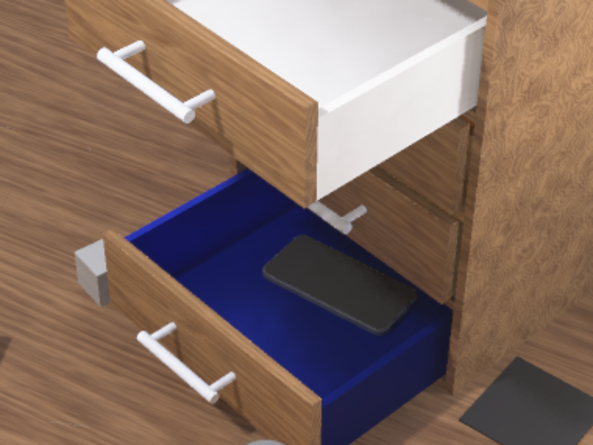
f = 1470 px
what is distance of the surface at (248, 91) to the camera
Reply in plain English.
Answer: I'd say 1.07 m.
What is the distance between the surface at (248, 91) and the tile at (534, 414), measured point to point? Reply in plain English.
Answer: roughly 0.48 m
What's the distance from my viewpoint to the tile at (534, 414)? Reply in plain English.
Answer: Roughly 1.37 m.
I'd like the distance from the camera to the surface at (372, 259). Reply in plain English.
Answer: Depth: 1.51 m.
what is distance of the surface at (241, 325) to the camera
Reply in plain English.
Answer: About 1.44 m.
Please determine how far apart the surface at (492, 228) and the surface at (131, 139) are. Reply in plain English.
Answer: About 0.55 m.
What distance separates the surface at (492, 228) from the camera? Reply in plain English.
Answer: Close to 1.27 m.
The surface at (417, 325) vs the surface at (131, 139), which is nearer the lens? Reply in plain English.
Answer: Looks like the surface at (417, 325).
